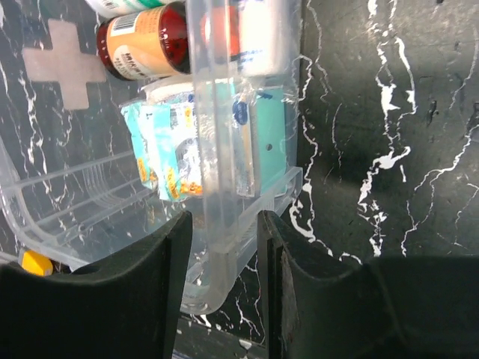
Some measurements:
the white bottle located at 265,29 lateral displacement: 2.3 centimetres to the right
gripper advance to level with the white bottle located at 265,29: 8.4 centimetres
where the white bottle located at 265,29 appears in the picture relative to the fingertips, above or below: above
